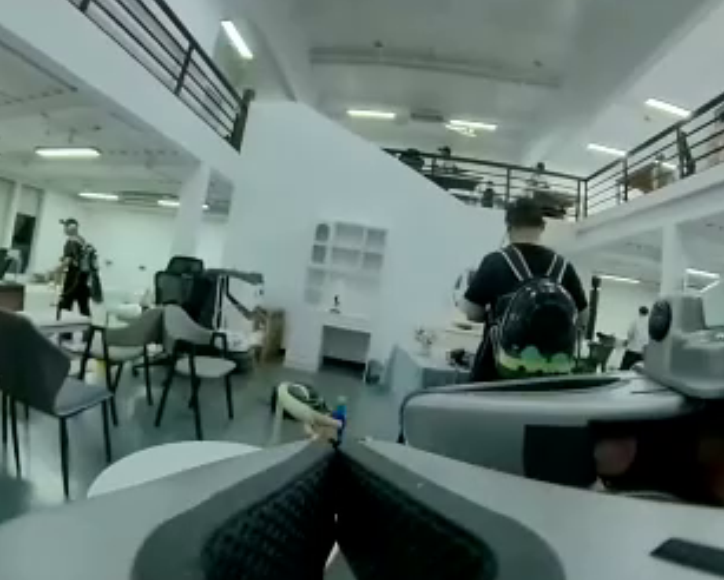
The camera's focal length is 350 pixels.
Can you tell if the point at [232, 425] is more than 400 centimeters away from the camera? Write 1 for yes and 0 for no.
0
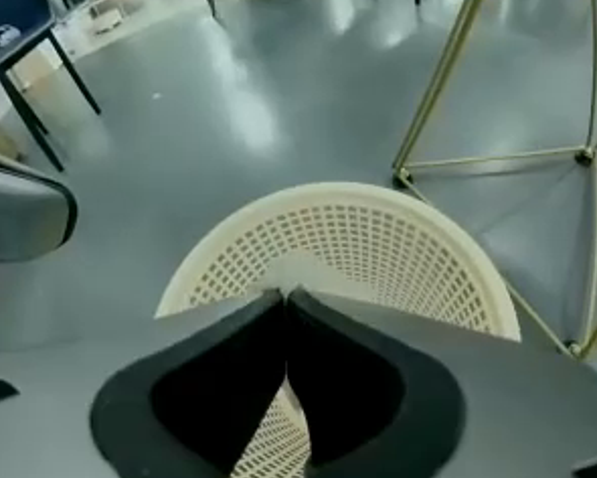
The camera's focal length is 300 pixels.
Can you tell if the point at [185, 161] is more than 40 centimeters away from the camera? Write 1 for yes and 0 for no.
1
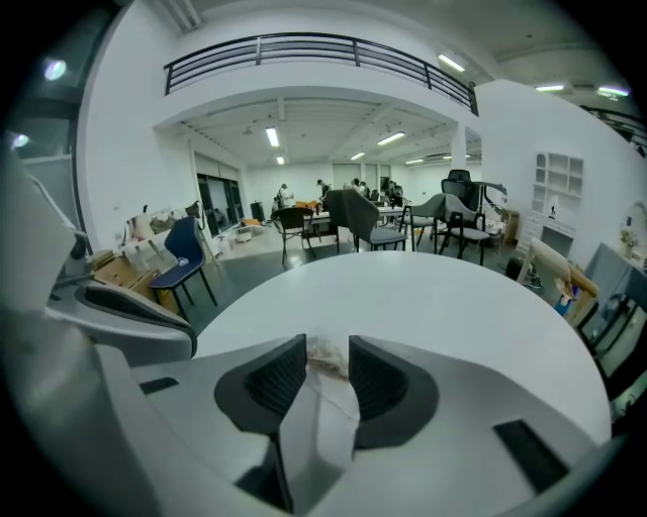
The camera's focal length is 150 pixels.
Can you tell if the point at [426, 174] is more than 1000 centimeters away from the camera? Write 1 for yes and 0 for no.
0
